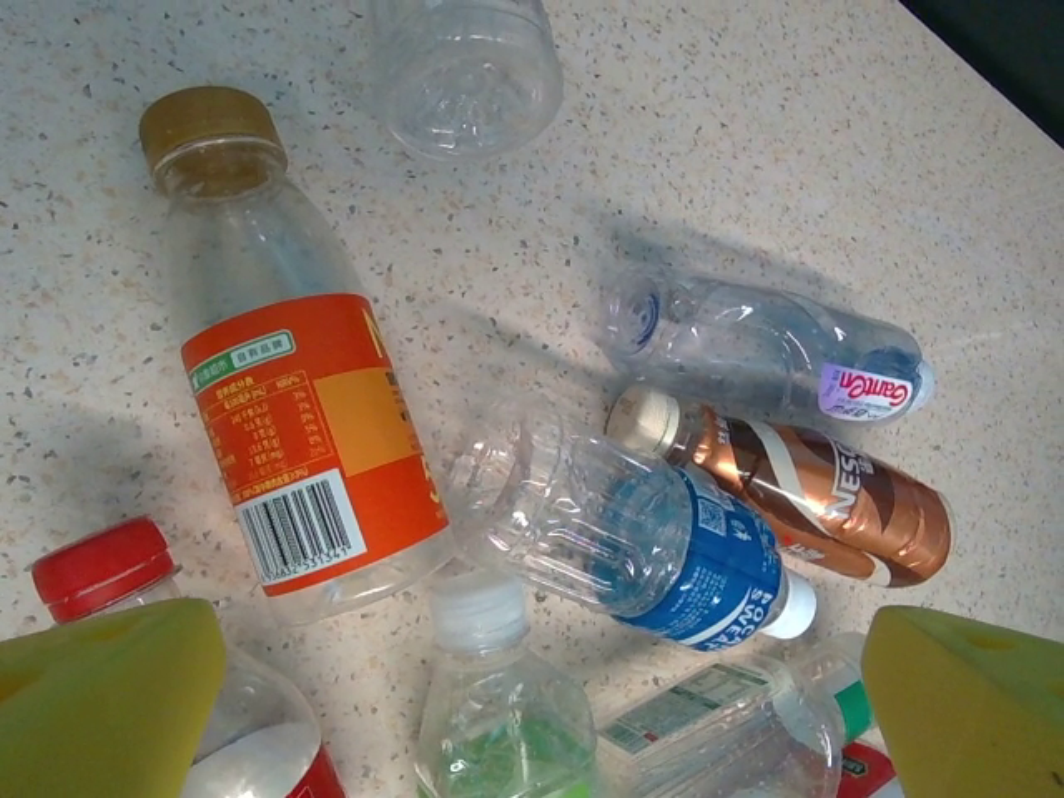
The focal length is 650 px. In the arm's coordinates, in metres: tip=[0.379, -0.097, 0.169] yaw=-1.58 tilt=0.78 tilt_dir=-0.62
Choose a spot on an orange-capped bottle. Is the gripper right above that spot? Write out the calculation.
Orange-capped bottle: pixel (341, 516)
Going straight down, the gripper lands at: (375, 567)
Error right in the image: about -0.009 m
Error up in the image: about 0.014 m
Image right, in the arm's axes = (cos(yaw), sin(yaw)) = (cos(-1.58), sin(-1.58)) = (-0.009, -1.000)
Image up, in the arm's axes = (-sin(yaw), cos(yaw)) = (1.000, -0.009)
Move = error right * image right + error up * image up = -0.009 * (-0.009, -1.000) + 0.014 * (1.000, -0.009) = (0.014, 0.009) m
New position = tip + move = (0.379, -0.097) + (0.014, 0.009) = (0.393, -0.088) m
Length of the move = sqrt(0.014^2 + 0.009^2) = 0.017 m
Lined up (within 0.02 m)? 0.017 < 0.02, so yes
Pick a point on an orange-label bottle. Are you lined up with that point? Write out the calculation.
Orange-label bottle: pixel (305, 414)
Going straight down, the gripper lands at: (375, 567)
Error right in the image: about -0.019 m
Error up in the image: about 0.040 m
Image right, in the arm's axes = (cos(yaw), sin(yaw)) = (cos(-1.58), sin(-1.58)) = (-0.009, -1.000)
Image up, in the arm's axes = (-sin(yaw), cos(yaw)) = (1.000, -0.009)
Move = error right * image right + error up * image up = -0.019 * (-0.009, -1.000) + 0.040 * (1.000, -0.009) = (0.040, 0.019) m
New position = tip + move = (0.379, -0.097) + (0.040, 0.019) = (0.419, -0.078) m
Length of the move = sqrt(0.040^2 + 0.019^2) = 0.044 m
Lined up (within 0.02 m)? 0.044 >= 0.02, so no
